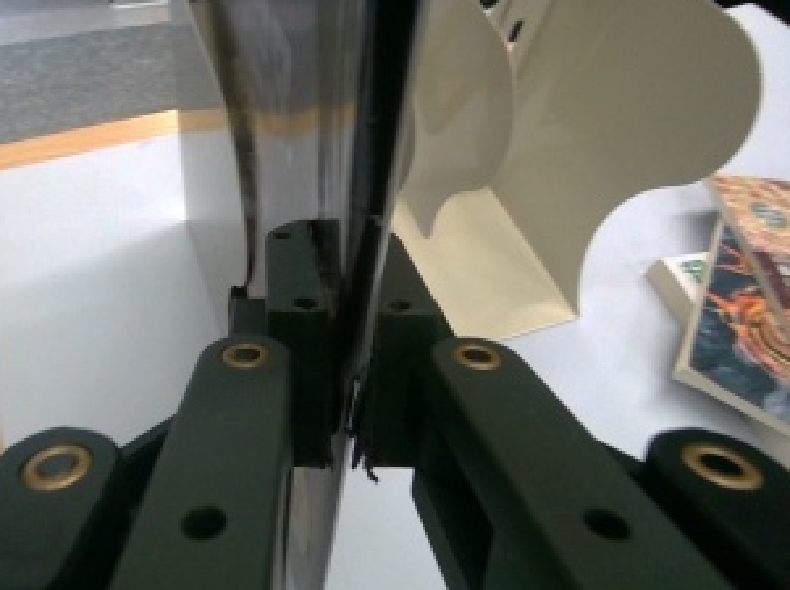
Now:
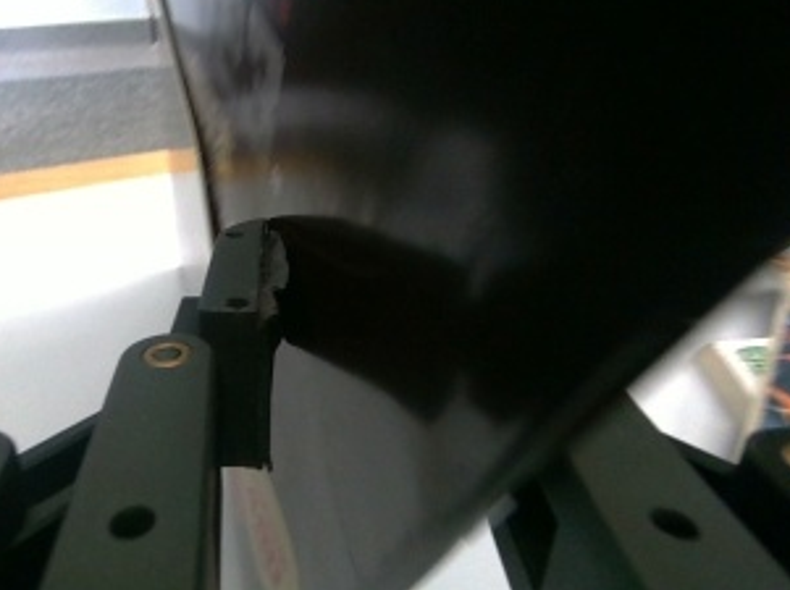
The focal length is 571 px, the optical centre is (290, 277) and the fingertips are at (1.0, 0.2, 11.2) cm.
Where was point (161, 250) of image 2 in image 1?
[164, 208]
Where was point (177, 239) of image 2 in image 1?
[182, 197]
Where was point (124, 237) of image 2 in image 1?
[130, 197]
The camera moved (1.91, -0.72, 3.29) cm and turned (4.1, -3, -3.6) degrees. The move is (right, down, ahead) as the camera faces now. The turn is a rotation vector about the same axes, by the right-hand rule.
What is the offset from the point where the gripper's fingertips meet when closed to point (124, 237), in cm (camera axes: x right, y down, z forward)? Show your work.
Same point in image 1: (130, 197)
Lens distortion: small
With the camera's turn undone = (130, 197) rotated by (-4.1, 3, 3.6) degrees = (167, 230)
Shift in x = 167 − 124 = 43 px
Pixels from centre = 167 − 290 = -123 px
Depth = (focal length × move right − pixels from centre × move ahead) / shift = (571 × 1.91 − (-123) × 3.29) / 43 = (1090.61 − (-404.67)) / 43 = 1495.28 / 43 = 34.8 cm
Right of the camera = (x − centre x) × depth / focal length = (124 − 290) × 34.8 / 571 = -10.1 cm
Down from the camera = (y − centre y) × depth / focal length = (237 − 277) × 34.8 / 571 = -2.4 cm
Offset = (right, down, depth) − fingertips = (-10.1, -2.4, 34.8) − (1.0, 0.2, 11.2) = (-11.1, -2.6, 23.6) cm
Between the fingers? no
